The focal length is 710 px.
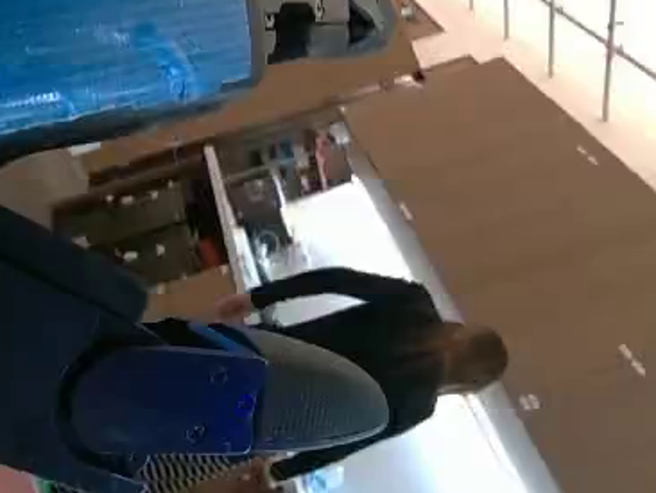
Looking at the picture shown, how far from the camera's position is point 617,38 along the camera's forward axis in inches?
150.53

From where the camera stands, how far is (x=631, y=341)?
7.558 feet

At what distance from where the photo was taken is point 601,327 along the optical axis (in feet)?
7.76

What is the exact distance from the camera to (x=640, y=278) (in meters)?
2.49
